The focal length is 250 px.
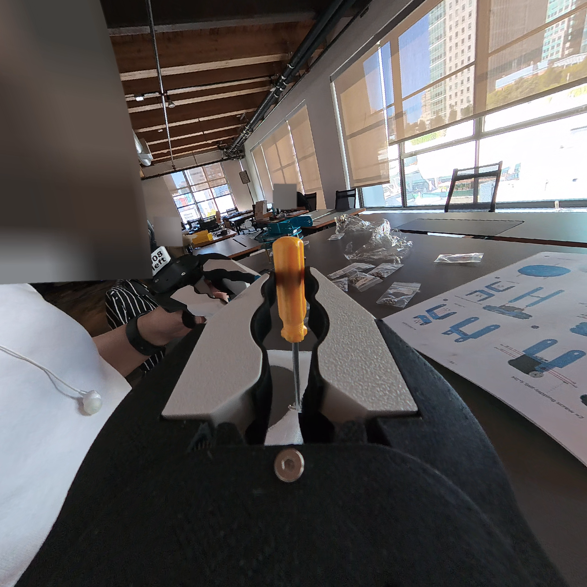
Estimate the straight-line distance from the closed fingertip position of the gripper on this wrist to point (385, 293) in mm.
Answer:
255

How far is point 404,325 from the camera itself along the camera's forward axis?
0.947 feet

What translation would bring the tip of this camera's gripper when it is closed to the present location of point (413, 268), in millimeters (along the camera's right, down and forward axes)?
(207, -29, 268)

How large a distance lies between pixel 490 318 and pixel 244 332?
279 mm

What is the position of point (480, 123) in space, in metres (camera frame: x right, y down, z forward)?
(2.274, -2.073, 3.001)

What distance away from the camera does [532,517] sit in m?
0.125

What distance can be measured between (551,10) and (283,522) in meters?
4.072

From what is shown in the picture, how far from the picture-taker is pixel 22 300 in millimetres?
230

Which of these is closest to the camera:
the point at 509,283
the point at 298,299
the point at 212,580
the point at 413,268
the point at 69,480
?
the point at 212,580

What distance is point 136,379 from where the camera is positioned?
53.82 inches

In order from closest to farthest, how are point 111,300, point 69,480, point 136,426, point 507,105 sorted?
point 136,426, point 69,480, point 111,300, point 507,105

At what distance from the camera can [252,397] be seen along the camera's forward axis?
0.229 feet

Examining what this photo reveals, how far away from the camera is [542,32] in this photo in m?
2.296

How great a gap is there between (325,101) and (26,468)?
6.108 metres

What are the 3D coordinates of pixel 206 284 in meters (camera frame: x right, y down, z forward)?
(-0.121, -0.013, 0.343)

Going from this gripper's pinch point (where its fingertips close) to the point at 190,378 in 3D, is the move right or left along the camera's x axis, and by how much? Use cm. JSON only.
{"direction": "left", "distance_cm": 2.9}

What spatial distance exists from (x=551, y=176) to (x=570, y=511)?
12.826ft

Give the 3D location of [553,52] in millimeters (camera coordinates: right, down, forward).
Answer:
(2412, -2237, 2282)

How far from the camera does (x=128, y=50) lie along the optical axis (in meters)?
3.268

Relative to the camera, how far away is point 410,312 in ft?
1.013

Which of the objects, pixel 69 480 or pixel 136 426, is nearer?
pixel 136 426

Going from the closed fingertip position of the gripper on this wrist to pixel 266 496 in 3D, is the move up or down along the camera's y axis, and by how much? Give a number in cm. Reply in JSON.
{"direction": "down", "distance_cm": 5.1}

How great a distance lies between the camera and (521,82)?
2539mm

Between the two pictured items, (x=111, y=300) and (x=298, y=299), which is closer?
(x=298, y=299)

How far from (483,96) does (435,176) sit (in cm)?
105.3

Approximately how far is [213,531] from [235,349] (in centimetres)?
4.6

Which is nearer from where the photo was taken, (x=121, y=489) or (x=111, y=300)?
(x=121, y=489)
